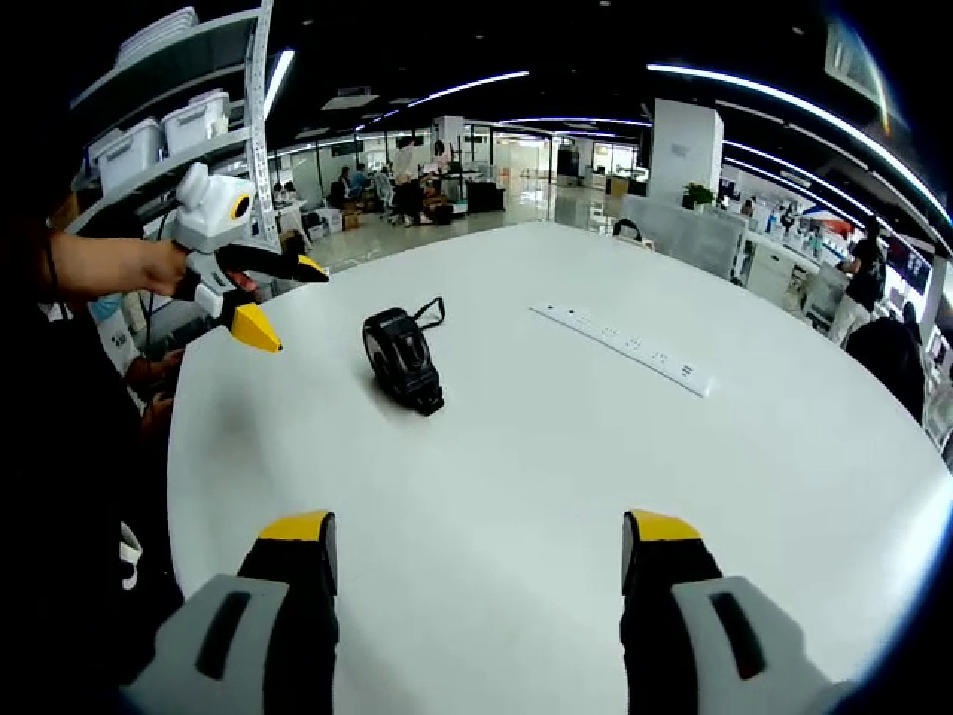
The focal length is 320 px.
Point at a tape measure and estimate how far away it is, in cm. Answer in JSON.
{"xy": [401, 352], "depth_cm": 28.8}
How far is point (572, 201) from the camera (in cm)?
482.6
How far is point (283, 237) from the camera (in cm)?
335.9
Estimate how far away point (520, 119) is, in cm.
487.8
